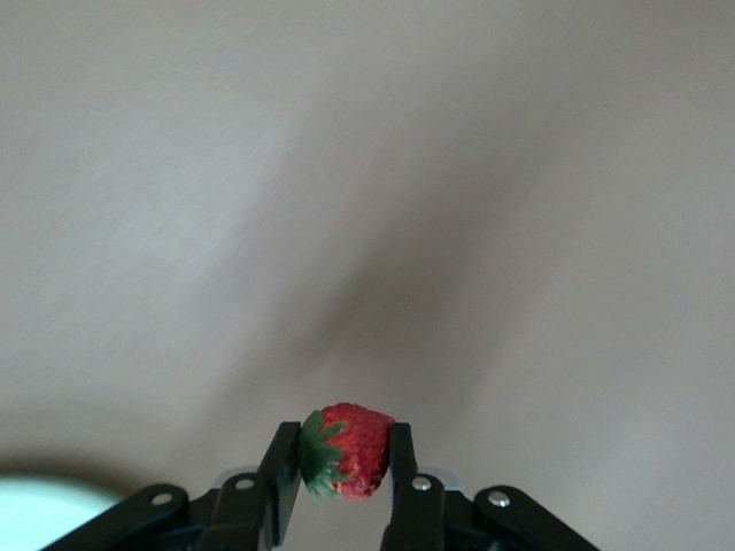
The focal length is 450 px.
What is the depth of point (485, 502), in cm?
10.8
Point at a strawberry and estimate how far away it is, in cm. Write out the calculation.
Pixel: (342, 441)
Edges: (346, 403), (346, 498)
Size in the image = 498 - 403 = 95 px
Real size ~ 3.1 cm
Distance from the camera = focal length * real size / size in the image = 450 * 3.1 / 95 = 14.7 cm
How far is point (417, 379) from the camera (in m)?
0.262
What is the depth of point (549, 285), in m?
0.270
